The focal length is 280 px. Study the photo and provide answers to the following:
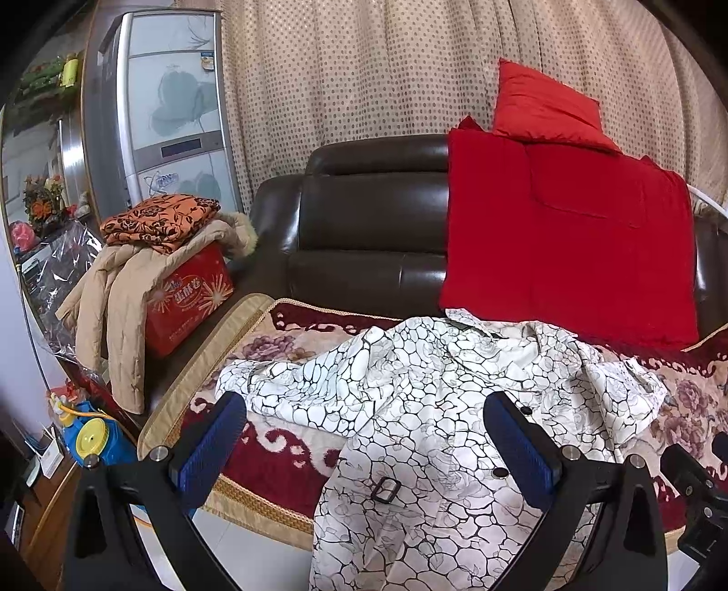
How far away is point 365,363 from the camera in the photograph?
1.369 feet

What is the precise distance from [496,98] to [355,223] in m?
0.67

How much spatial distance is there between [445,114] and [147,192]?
1.04 m

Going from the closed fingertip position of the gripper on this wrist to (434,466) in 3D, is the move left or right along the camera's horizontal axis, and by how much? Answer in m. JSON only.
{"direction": "right", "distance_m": 0.095}

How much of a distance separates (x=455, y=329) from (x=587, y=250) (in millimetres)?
430

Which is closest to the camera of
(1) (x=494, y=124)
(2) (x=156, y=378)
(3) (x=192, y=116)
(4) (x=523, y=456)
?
(4) (x=523, y=456)

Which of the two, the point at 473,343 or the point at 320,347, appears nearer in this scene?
the point at 473,343

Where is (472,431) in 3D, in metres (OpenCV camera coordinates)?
(0.158, 0.171, 0.352)

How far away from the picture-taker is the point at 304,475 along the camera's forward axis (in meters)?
0.35

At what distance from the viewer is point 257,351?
61.2cm

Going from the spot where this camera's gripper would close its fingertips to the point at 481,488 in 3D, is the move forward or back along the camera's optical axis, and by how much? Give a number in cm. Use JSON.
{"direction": "forward", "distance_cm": 14.5}

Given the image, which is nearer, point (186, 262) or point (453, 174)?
point (186, 262)

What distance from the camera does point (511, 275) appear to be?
0.59 m

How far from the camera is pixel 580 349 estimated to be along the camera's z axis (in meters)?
0.40

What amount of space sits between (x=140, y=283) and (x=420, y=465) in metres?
0.56

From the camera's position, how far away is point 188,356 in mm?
548

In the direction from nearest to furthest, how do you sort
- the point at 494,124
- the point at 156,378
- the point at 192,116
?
the point at 156,378 < the point at 494,124 < the point at 192,116

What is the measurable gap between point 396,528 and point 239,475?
261 millimetres

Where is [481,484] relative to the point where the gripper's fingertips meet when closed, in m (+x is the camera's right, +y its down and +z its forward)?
(0.151, 0.184, 0.150)

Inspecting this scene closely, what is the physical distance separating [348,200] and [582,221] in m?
0.66

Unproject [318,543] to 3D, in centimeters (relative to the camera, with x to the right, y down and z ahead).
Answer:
(-6.0, 31.2, 27.7)

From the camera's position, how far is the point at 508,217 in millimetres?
595

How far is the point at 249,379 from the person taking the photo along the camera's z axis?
1.568 ft

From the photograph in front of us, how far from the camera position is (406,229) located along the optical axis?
70.4 centimetres

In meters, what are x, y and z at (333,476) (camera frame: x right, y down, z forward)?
(-0.039, 0.223, 0.330)

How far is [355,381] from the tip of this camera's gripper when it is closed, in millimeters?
276

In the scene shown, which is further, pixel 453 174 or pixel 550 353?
pixel 453 174
